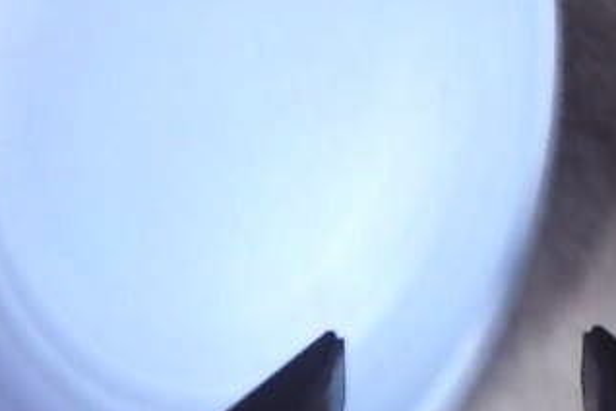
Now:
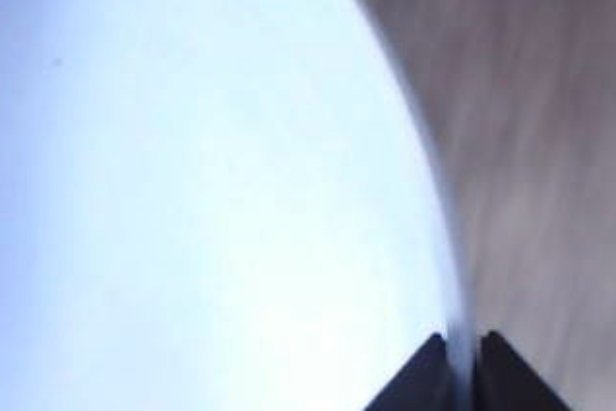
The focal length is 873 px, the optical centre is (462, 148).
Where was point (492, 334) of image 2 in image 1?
on the gripper
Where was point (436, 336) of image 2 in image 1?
on the gripper
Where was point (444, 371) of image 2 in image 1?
on the gripper
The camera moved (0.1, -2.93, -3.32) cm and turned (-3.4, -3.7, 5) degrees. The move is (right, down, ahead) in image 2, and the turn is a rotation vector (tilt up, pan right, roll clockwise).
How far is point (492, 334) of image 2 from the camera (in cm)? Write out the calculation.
In image 1: it moves with the camera, so can't triangulate
Depth by eye ~ 12.4 cm
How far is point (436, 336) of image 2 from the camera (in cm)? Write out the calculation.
In image 1: it moves with the camera, so can't triangulate
Depth by eye ~ 12.1 cm
